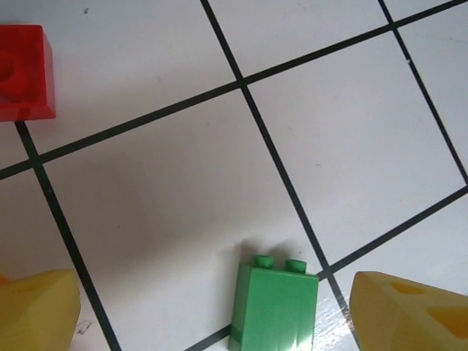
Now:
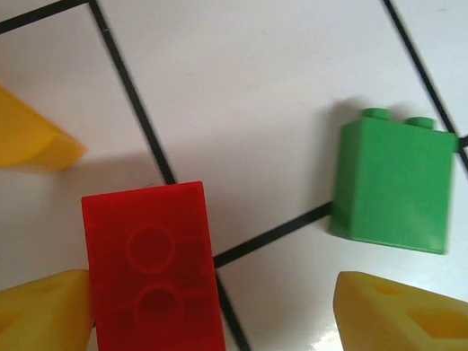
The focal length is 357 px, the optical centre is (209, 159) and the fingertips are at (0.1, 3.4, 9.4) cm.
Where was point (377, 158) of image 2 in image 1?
[261, 299]
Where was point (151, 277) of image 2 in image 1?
out of view
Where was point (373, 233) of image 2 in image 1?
out of view
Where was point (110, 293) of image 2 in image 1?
out of view
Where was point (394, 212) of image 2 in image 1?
[273, 341]
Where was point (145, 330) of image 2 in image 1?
out of view
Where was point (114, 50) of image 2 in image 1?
[57, 209]
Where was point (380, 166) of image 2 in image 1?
[262, 305]
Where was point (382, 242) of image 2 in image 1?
out of view
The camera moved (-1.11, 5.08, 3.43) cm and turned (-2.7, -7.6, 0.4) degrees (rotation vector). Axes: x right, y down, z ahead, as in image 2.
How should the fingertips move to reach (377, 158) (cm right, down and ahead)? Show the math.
In image 1: (261, 299)
Lens distortion: small
Without the rotation = (261, 299) rotated by (2.7, 7.6, -0.4) degrees = (310, 283)
Disparity in y = 283 − 158 = 125 px
Pixels from centre = 283 − 159 = 124 px
Depth = (focal length × move down − pixels from centre × move ahead) / disparity = (357 × 5.08 − 124 × 3.43) / 125 = (1813.56 − 425.32) / 125 = 1388.24 / 125 = 11.1 cm
Right of the camera = (x − centre x) × depth / focal length = (377 − 209) × 11.1 / 357 = 5.2 cm
Down from the camera = (y − centre y) × depth / focal length = (158 − 159) × 11.1 / 357 = 0.0 cm
Offset = (right, down, depth) − fingertips = (5.2, 0.0, 11.1) − (0.1, 3.4, 9.4) = (5.1, -3.4, 1.7) cm
Between the fingers? no
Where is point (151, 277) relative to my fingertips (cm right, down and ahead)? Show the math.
In image 1: out of view, so can't triangulate
Depth by eye ≈ 8.9 cm
Right of the camera = (x − centre x) × depth / focal length = (151 − 209) × 8.9 / 357 = -1.4 cm
Down from the camera = (y − centre y) × depth / focal length = (277 − 159) × 8.9 / 357 = 2.9 cm
Offset = (right, down, depth) − fingertips = (-1.4, 2.9, 8.9) − (0.1, 3.4, 9.4) = (-1.5, -0.5, -0.5) cm
Between the fingers? yes
